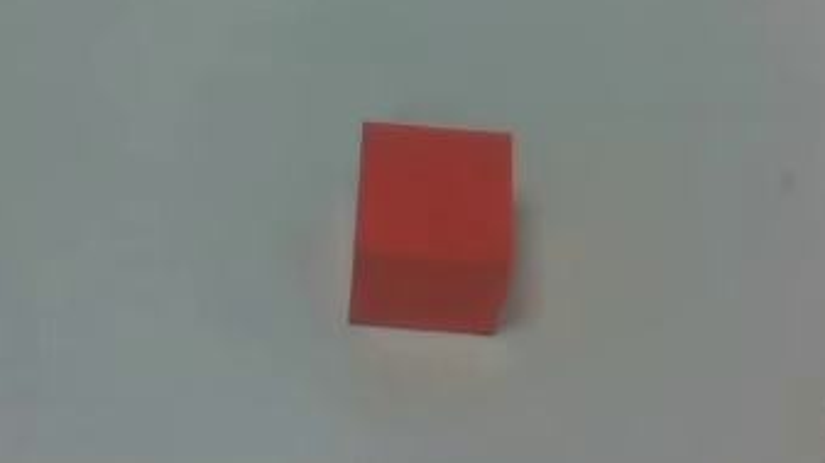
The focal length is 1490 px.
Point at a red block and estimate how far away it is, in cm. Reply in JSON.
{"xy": [436, 202], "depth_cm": 38.1}
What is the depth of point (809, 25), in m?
0.478
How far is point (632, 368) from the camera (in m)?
0.400
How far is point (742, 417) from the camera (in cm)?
39.2
